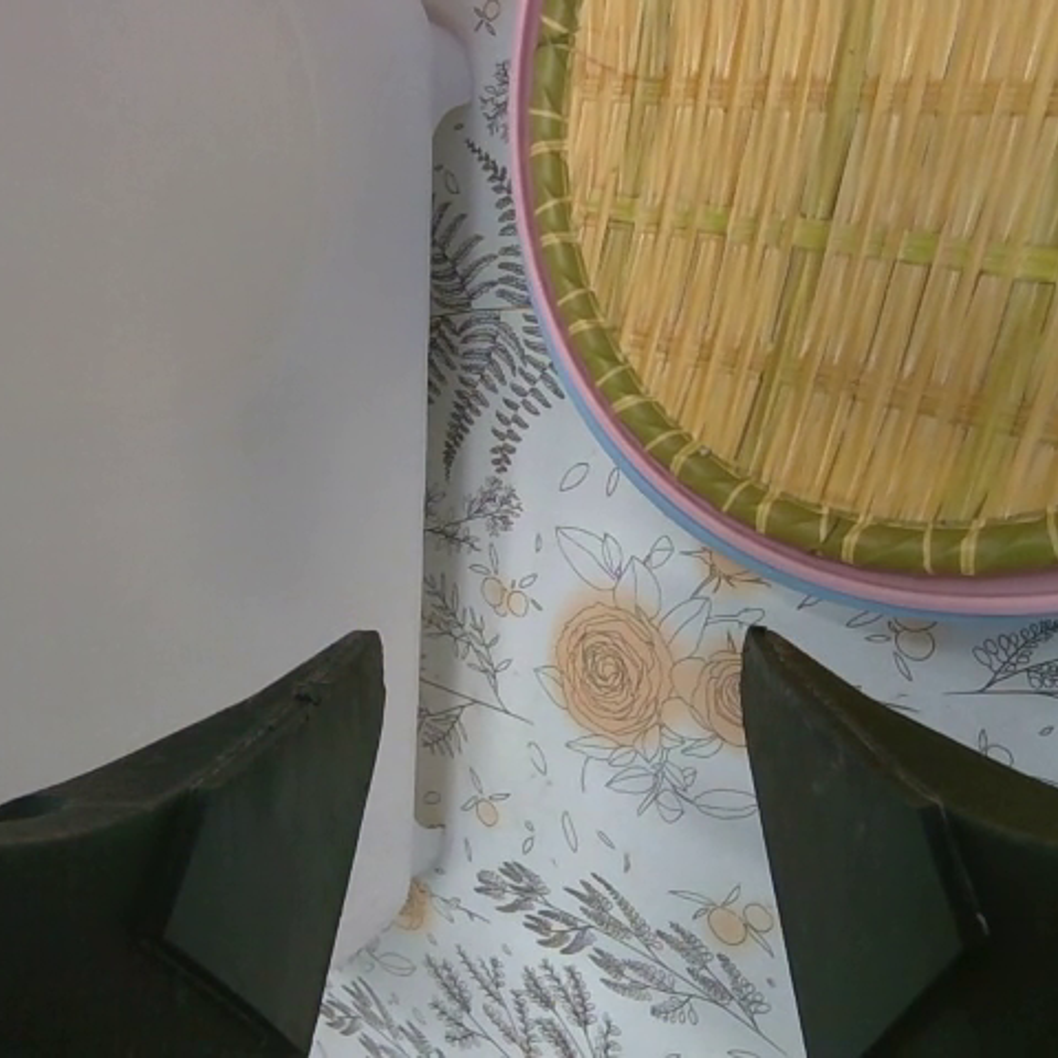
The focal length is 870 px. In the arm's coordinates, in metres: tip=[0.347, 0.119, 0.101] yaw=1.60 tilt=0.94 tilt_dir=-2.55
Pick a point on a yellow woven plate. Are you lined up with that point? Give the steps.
Yellow woven plate: pixel (909, 270)
Spot straight below the gripper: (770, 580)
Error right in the image ≈ 0.037 m
Error up in the image ≈ 0.069 m
Image right, in the arm's axes = (cos(yaw), sin(yaw)) = (cos(1.60), sin(1.60)) = (-0.029, 1.000)
Image up, in the arm's axes = (-sin(yaw), cos(yaw)) = (-1.000, -0.029)
Move = error right × image right + error up × image up = 0.037 × (-0.029, 1.000) + 0.069 × (-1.000, -0.029) = (-0.070, 0.035) m
Goal = tip + move = (0.347, 0.119) + (-0.070, 0.035) = (0.277, 0.154) m
Length of the move = √((-0.070)² + 0.035²) = 0.078 m
Lined up (within 0.02 m)? 0.078 ≥ 0.02, so no
